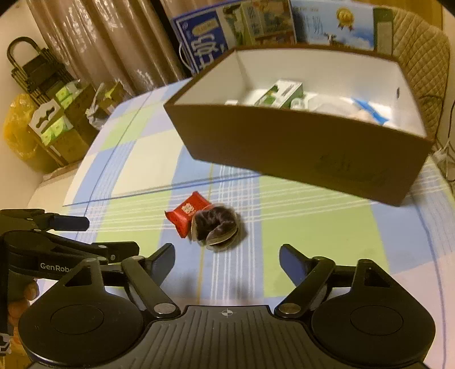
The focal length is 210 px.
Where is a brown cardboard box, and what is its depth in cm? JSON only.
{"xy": [370, 160], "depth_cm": 18.8}
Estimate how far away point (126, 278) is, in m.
0.076
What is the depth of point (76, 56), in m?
1.177
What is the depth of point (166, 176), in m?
0.369
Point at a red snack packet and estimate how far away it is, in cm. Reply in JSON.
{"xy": [181, 217], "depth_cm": 27.7}
